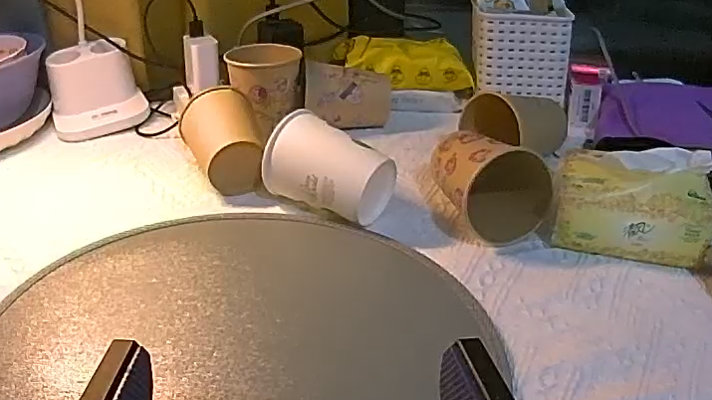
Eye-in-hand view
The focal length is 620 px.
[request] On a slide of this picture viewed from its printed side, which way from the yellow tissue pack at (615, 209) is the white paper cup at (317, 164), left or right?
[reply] left
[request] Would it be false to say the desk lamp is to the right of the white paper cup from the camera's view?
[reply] yes
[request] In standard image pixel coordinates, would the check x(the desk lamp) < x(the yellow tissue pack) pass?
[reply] yes
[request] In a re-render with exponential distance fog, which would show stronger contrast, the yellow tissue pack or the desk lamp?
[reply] the yellow tissue pack
